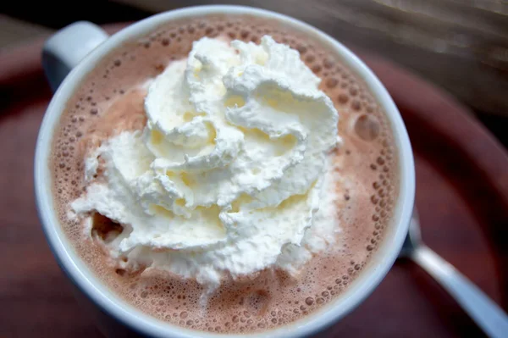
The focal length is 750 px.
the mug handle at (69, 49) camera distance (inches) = 7.4
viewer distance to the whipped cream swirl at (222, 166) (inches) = 6.5
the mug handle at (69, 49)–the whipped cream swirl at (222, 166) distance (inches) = 2.2
